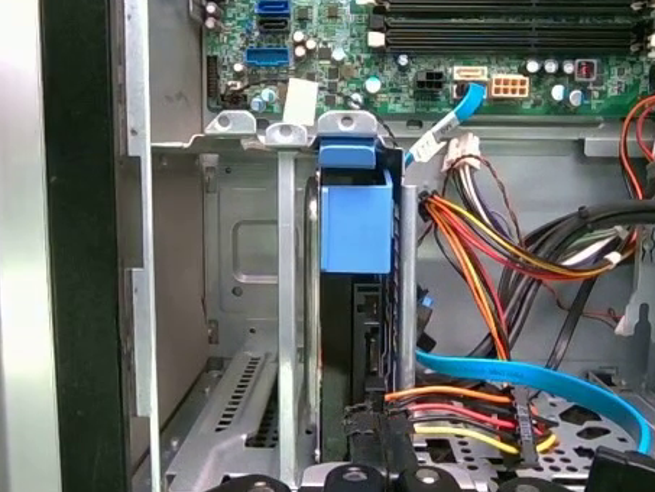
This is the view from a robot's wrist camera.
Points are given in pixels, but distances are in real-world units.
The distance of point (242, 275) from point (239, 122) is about 17.6 cm.
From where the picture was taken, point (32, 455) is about 35.7 cm away.
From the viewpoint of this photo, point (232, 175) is 32.5 cm away.
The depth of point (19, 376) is 35.0 cm.
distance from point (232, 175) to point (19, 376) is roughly 18.0 cm
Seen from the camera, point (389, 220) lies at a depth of 17.2 cm.
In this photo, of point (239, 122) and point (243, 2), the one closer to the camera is point (239, 122).
